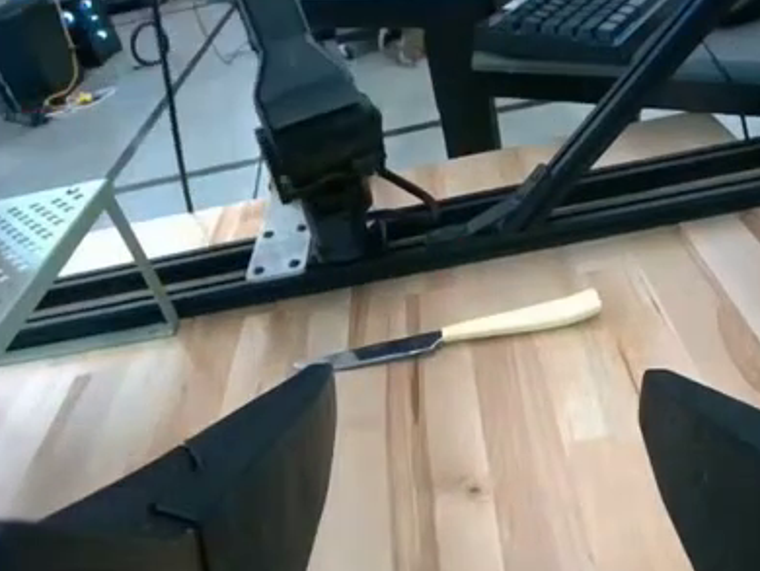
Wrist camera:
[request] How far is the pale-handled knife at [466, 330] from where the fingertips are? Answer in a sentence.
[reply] The distance separating the pale-handled knife at [466, 330] from the fingertips is 32.3 cm.
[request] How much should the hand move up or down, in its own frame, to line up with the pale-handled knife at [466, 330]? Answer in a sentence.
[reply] In the gripper's frame, the vertical correction needed to align with the pale-handled knife at [466, 330] is 12.3 cm down.
